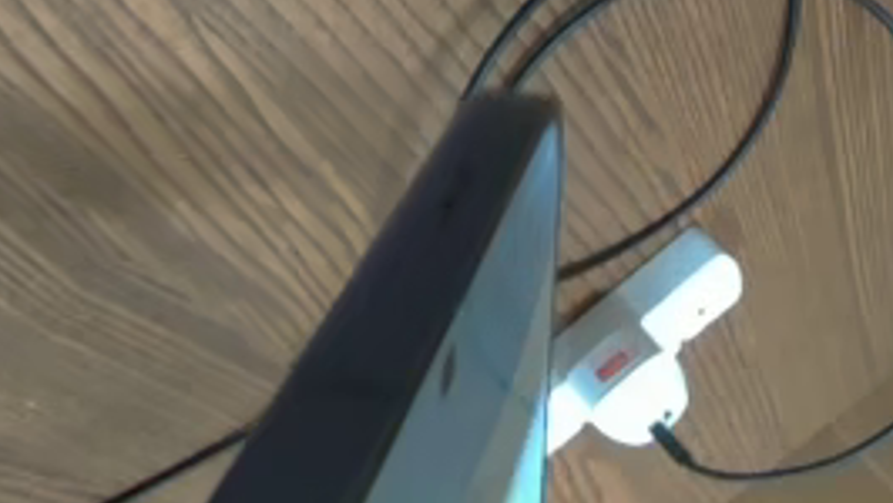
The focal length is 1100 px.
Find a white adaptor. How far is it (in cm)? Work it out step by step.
Pixel: (619, 394)
Opposite edges: (597, 302), (684, 404)
Apparent size = √((684 - 597)² + (404 - 302)²) = 134 px
Actual size ≈ 6.7 cm
Depth = focal length · actual size / apparent size = 1100 · 6.7 / 134 = 55.0 cm
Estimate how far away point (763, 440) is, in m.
0.833
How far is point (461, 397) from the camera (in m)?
0.084
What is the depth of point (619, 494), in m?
0.756
